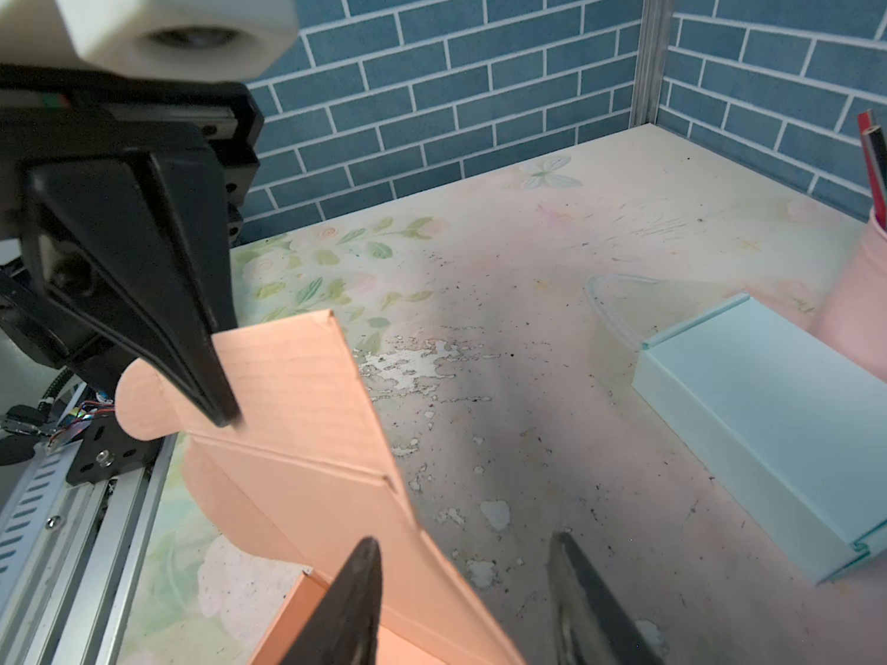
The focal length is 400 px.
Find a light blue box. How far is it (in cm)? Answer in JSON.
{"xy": [831, 457], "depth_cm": 22.4}
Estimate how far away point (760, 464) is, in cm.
23.0
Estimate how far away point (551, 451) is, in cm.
29.6
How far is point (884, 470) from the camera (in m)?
0.215
